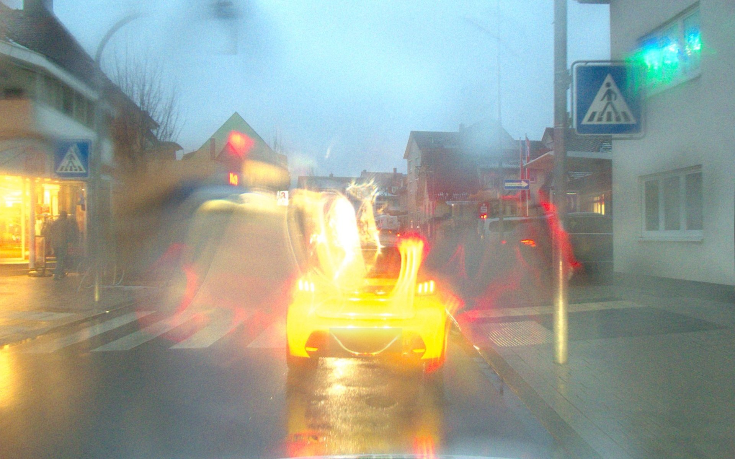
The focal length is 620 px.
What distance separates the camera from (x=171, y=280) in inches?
653

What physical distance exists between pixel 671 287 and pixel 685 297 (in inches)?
29.2

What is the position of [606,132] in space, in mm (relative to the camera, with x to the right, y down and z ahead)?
(2562, -982, 6805)

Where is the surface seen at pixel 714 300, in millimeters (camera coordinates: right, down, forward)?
(5749, 1203, 10425)

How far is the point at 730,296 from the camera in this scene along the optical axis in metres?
10.2

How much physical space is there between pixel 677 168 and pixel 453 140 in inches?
2644

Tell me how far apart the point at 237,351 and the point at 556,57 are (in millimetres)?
5010

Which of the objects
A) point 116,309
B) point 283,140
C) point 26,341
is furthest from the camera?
point 283,140

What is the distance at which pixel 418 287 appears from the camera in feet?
19.8

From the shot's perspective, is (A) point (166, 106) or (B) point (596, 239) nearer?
(B) point (596, 239)

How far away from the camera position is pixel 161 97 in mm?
17449

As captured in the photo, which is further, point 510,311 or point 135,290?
point 135,290

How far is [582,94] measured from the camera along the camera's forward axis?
22.4ft

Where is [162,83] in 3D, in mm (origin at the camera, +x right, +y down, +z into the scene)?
(-5970, -3823, 17463)

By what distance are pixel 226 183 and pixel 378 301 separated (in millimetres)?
32885

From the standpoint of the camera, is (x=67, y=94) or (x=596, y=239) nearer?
(x=596, y=239)

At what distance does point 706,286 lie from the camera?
10765mm

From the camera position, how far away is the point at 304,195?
56856 millimetres

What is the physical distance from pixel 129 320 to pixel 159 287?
5459 millimetres

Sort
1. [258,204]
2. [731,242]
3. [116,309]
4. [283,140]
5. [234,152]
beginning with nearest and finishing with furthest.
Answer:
[731,242]
[116,309]
[283,140]
[258,204]
[234,152]

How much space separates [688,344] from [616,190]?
7277 millimetres

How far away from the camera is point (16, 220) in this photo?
21075 mm

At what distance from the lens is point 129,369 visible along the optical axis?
22.3 ft
